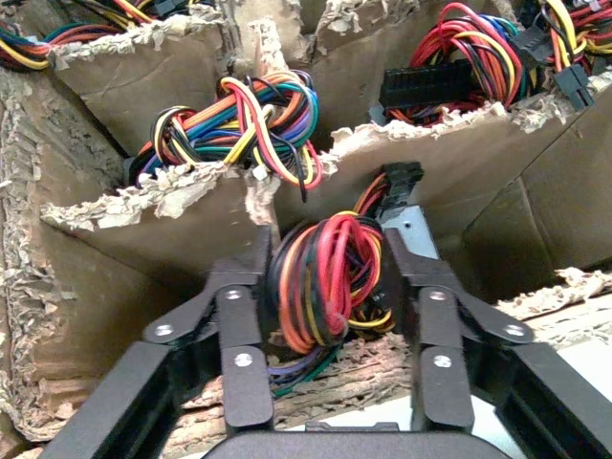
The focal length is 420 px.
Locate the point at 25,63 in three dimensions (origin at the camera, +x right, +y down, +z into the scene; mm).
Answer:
(-118, -70, 173)

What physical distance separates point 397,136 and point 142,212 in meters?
0.115

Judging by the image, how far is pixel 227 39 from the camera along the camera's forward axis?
212mm

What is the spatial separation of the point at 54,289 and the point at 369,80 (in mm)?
204

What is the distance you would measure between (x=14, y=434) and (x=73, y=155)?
129mm

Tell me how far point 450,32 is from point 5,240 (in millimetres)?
209

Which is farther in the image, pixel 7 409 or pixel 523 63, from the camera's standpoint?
pixel 523 63

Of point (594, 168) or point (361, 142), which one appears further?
point (594, 168)

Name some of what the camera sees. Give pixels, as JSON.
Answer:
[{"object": "power supply", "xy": [416, 227]}]

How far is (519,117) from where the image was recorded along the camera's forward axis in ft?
0.634

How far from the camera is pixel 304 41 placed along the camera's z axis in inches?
8.94

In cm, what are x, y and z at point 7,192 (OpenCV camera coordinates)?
(-11.3, -1.4, 15.5)

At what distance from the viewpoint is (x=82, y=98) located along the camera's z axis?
0.694 ft

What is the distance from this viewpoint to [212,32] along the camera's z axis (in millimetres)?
205

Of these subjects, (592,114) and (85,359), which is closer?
(85,359)

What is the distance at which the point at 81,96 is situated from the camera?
21.0 cm

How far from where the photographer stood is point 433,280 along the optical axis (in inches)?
4.47

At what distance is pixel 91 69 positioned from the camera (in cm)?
19.7
